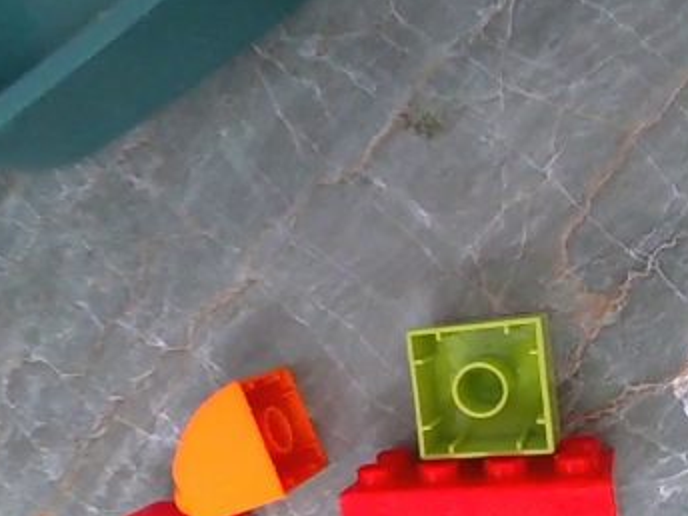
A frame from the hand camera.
Pushing the long red brick at [479, 507] rightward: does that bring it nearer the image centre?
[1] no
[2] yes
Answer: [1]
Suppose the gripper picks items starting from the bottom of the frame and working up. Which of the long red brick at [479, 507] or the square green brick at [483, 387] does it pick first?
[1] the long red brick
[2] the square green brick
Answer: [1]
